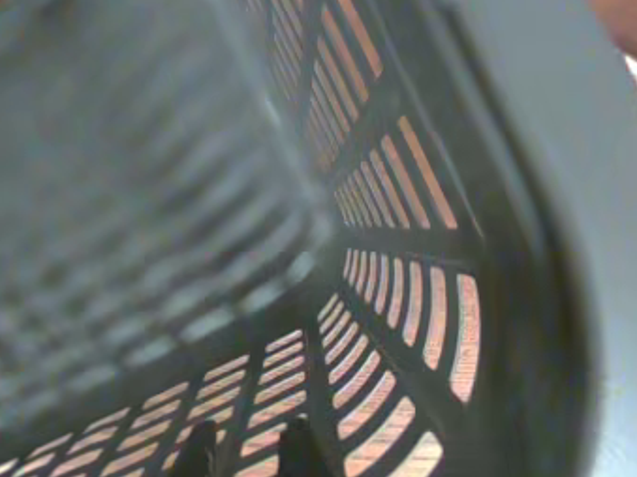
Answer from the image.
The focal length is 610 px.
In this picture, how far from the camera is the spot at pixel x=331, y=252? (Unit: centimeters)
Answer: 33.2 centimeters
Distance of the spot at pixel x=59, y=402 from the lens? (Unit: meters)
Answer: 0.342 meters
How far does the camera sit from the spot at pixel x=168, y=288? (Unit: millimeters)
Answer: 337 millimeters
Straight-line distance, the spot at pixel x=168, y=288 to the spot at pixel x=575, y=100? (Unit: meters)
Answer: 0.283 meters
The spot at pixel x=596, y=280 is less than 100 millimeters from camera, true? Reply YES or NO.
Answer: YES
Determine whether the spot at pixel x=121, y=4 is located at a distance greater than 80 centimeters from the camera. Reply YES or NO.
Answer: NO
